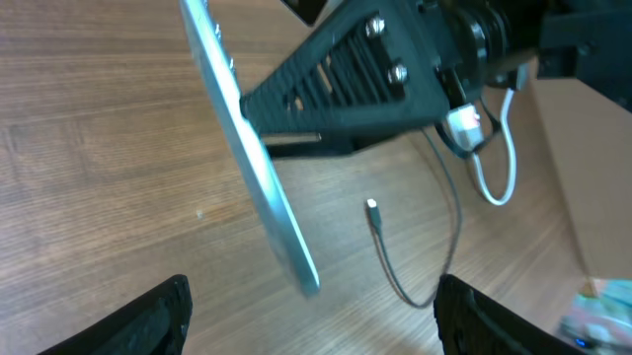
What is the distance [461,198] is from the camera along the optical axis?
0.50m

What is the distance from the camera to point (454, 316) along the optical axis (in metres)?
0.08

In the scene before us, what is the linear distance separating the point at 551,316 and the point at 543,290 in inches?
2.08

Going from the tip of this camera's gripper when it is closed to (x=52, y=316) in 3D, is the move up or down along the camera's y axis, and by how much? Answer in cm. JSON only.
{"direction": "down", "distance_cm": 5.5}

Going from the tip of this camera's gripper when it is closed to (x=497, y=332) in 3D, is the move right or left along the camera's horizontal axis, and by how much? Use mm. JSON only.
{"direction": "right", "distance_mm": 38}

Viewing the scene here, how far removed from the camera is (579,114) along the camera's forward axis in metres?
0.71

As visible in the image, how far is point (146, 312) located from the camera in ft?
0.23

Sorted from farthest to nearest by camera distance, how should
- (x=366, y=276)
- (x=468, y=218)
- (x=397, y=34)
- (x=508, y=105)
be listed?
(x=508, y=105), (x=468, y=218), (x=366, y=276), (x=397, y=34)

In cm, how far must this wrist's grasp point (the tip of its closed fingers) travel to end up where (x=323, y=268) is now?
24.1

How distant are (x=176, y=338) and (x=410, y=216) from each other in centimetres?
37.5

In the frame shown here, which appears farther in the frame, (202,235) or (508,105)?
(508,105)

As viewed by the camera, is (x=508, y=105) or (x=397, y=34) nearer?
(x=397, y=34)

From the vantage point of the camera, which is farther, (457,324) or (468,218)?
(468,218)

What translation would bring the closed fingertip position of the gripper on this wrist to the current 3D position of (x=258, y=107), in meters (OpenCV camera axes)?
(-0.023, -0.062, 0.033)

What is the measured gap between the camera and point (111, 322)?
64 mm

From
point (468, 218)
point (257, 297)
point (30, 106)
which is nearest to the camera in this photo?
point (30, 106)

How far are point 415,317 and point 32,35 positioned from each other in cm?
45.7

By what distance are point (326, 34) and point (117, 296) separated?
0.740ft

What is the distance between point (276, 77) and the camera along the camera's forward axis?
0.13 meters

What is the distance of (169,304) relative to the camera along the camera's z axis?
80 mm

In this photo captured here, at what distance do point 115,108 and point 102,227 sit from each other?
0.09 meters

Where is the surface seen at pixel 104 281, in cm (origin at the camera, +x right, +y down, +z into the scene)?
(-15.0, 7.3, 22.3)

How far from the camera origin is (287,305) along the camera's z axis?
30.0 centimetres

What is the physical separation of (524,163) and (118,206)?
0.73 meters

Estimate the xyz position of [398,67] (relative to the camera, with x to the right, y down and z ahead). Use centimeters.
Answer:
(3.3, -4.5, 12.9)

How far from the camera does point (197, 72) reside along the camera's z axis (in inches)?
11.41

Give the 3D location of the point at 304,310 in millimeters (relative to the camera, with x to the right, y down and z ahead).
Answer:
(-12, 128, 309)
